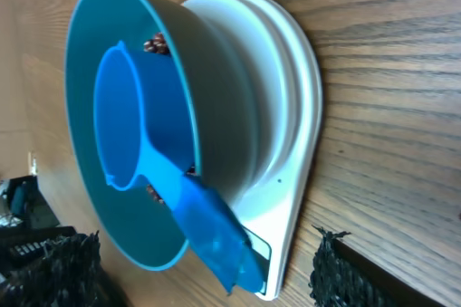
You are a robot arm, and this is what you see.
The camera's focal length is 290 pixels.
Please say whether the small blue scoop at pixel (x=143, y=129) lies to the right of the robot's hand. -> no
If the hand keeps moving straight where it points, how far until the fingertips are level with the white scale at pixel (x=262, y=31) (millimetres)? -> 102 millimetres
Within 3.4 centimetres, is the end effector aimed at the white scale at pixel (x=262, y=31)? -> no
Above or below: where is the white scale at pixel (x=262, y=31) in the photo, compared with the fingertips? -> above
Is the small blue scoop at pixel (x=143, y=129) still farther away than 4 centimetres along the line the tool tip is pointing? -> yes
